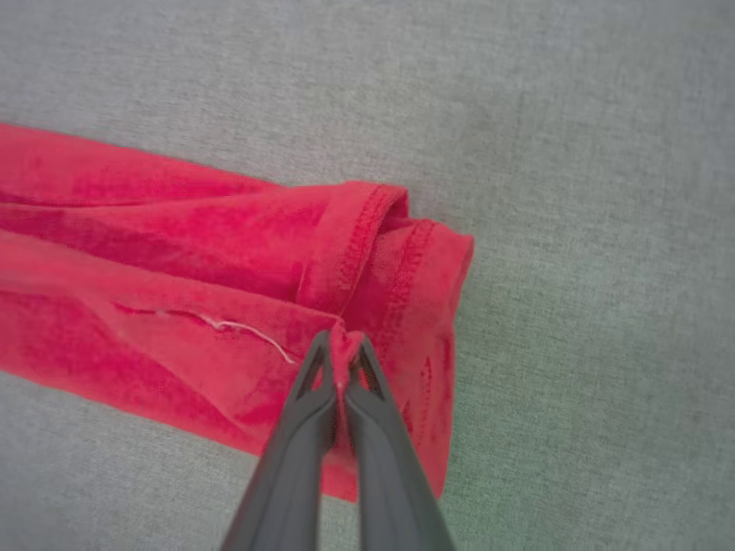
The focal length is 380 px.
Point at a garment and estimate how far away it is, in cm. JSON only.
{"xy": [114, 283], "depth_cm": 14.0}
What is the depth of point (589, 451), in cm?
13.4
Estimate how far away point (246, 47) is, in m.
0.17
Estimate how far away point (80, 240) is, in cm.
15.4
